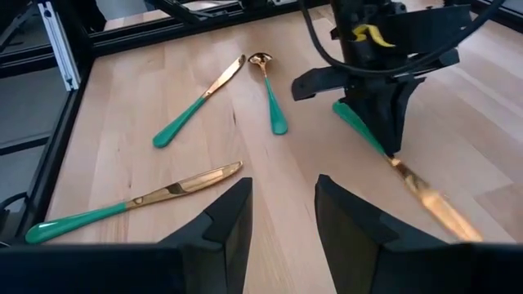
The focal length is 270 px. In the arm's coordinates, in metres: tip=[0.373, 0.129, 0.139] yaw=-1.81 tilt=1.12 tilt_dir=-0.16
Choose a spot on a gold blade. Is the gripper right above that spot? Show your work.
Gold blade: pixel (204, 180)
Going straight down, the gripper lands at: (302, 291)
Offset right in the image: about -0.096 m
Offset up in the image: about 0.114 m
Image right, in the arm's axes = (cos(yaw), sin(yaw)) = (cos(-1.81), sin(-1.81)) = (-0.237, -0.972)
Image up, in the arm's axes = (-sin(yaw), cos(yaw)) = (0.972, -0.237)
Move = offset right * image right + offset up * image up = -0.096 * (-0.237, -0.972) + 0.114 * (0.972, -0.237) = (0.134, 0.066) m
New position = tip + move = (0.373, 0.129) + (0.134, 0.066) = (0.507, 0.195) m
Distance to move = sqrt(0.134^2 + 0.066^2) = 0.149 m
Lined up (within 0.02 m)? 0.149 >= 0.02, so no
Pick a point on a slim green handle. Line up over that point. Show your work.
Slim green handle: pixel (47, 229)
Going straight down, the gripper lands at: (302, 291)
Offset right in the image: about -0.251 m
Offset up in the image: about 0.061 m
Image right, in the arm's axes = (cos(yaw), sin(yaw)) = (cos(-1.81), sin(-1.81)) = (-0.237, -0.972)
Image up, in the arm's axes = (-sin(yaw), cos(yaw)) = (0.972, -0.237)
Move = offset right * image right + offset up * image up = -0.251 * (-0.237, -0.972) + 0.061 * (0.972, -0.237) = (0.119, 0.230) m
New position = tip + move = (0.373, 0.129) + (0.119, 0.230) = (0.492, 0.359) m
Distance to move = sqrt(0.119^2 + 0.230^2) = 0.259 m
Lined up to begin with (within 0.02 m)? 0.259 >= 0.02, so no
